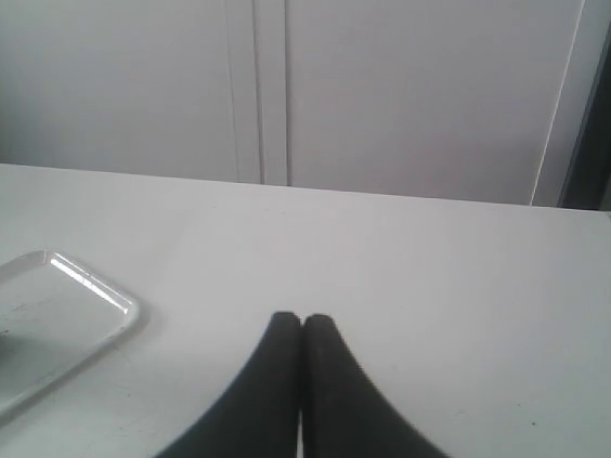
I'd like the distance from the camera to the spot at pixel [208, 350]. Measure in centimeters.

49.6cm.

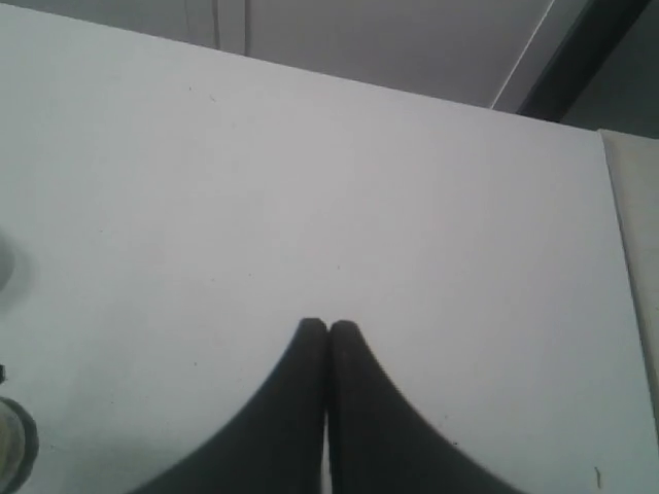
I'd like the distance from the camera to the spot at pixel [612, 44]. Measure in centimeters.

74.6cm.

